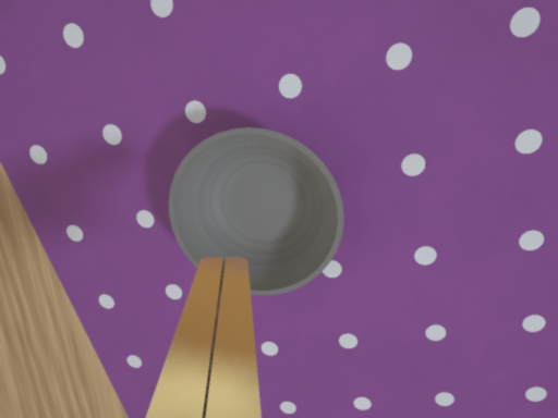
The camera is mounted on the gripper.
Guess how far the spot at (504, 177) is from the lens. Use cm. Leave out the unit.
17.9

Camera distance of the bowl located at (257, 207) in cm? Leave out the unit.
20.1

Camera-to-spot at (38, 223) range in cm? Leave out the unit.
23.5

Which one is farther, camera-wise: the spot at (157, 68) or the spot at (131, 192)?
spot at (131, 192)

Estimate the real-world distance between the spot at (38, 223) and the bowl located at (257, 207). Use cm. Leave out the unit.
15.8

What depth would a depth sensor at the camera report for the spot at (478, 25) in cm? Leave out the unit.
15.8

